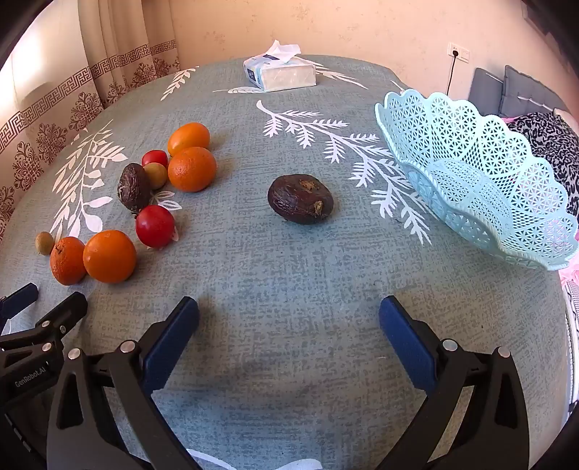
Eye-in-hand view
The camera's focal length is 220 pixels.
Would the tan fruit at <155, 172> have to move leftward in the picture to reach its centre?
no
Should I tell a person facing the camera to turn to their right from the tan fruit at <155, 172> to find the large dark brown fruit at <298, 198>?
no
Is this statement false or true: the red fruit at <155, 222> is not to the left of the large dark brown fruit at <298, 198>?
false
